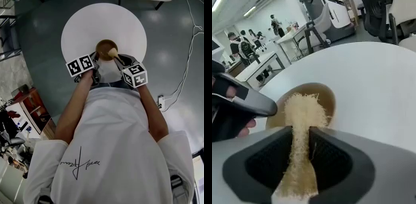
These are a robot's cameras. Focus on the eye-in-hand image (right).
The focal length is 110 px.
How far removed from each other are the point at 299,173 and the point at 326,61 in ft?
0.985

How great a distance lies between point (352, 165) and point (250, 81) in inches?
58.86

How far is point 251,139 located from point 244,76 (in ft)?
5.029

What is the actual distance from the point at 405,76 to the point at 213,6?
4086mm

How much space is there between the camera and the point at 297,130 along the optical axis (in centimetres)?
11.5

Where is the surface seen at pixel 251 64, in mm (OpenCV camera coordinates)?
(-997, -555, 1561)

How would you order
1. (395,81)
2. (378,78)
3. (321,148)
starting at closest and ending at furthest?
(321,148) → (395,81) → (378,78)

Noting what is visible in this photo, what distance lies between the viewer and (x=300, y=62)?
15.87 inches

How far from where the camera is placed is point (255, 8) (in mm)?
3392

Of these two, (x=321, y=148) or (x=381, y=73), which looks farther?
(x=381, y=73)

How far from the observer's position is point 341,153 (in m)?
0.077

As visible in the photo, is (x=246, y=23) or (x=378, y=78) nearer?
(x=378, y=78)

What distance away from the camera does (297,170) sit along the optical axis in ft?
0.378

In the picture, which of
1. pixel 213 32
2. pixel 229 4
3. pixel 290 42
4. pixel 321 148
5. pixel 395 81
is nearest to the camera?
pixel 321 148

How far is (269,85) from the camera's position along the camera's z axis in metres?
0.387

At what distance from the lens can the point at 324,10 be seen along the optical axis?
101.4cm

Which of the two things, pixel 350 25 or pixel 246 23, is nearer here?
pixel 350 25

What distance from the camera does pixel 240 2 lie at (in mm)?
2852

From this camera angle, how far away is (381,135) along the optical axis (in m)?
0.154

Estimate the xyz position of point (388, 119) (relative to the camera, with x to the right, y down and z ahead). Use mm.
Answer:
(112, 30, 161)

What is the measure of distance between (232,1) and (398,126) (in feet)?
17.165

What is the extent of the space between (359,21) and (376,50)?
2852 millimetres

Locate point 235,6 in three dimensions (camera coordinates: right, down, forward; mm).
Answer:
(-3232, -3753, 2886)
